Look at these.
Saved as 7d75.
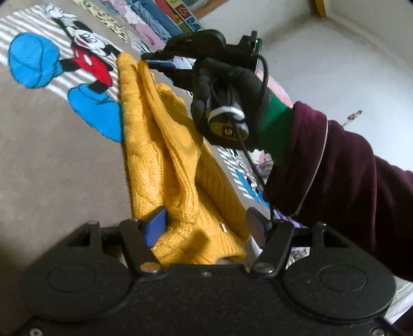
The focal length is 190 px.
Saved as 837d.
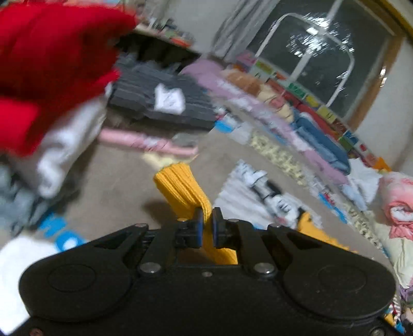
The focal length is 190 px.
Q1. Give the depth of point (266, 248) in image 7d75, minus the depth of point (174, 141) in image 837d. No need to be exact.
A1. -28 centimeters.

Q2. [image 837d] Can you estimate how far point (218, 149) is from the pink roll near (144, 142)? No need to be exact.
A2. 24 centimeters.

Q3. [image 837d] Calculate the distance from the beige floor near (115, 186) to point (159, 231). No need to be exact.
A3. 18 centimeters.

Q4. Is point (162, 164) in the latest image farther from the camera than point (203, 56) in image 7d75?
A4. Yes.

